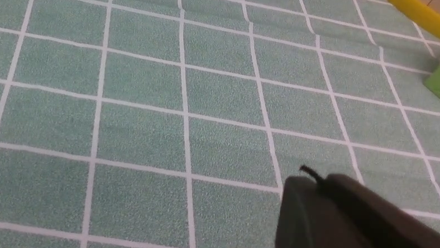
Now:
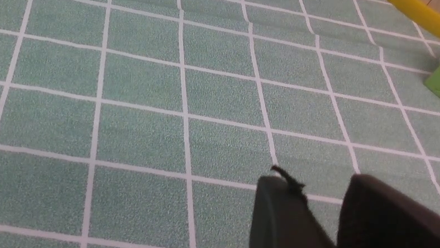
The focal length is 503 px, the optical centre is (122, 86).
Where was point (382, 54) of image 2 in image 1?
[382, 54]
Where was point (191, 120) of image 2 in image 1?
[191, 119]
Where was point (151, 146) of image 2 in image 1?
[151, 145]
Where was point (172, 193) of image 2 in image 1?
[172, 192]
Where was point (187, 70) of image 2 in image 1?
[188, 70]
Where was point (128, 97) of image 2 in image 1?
[128, 96]
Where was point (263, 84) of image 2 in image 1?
[264, 83]
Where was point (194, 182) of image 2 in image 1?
[194, 181]
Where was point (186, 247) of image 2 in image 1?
[186, 245]
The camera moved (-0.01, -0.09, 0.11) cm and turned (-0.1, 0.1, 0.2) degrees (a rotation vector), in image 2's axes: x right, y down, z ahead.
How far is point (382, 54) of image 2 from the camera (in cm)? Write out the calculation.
Match in image 1: (382, 54)
Lens distortion: small
Without the rotation = (382, 54) rotated by (0.1, -0.1, -0.2) degrees = (381, 52)
Disparity in y = 52 - 54 = -2 px, too small to triangulate
Depth by eye ≈ 36.0 cm
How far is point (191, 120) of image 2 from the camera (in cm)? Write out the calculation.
Match in image 1: (191, 119)
Lens distortion: small
Without the rotation = (191, 119) rotated by (0.1, -0.1, -0.2) degrees = (190, 118)
Disparity in y = 118 - 120 = -2 px, too small to triangulate
Depth by eye ≈ 27.8 cm
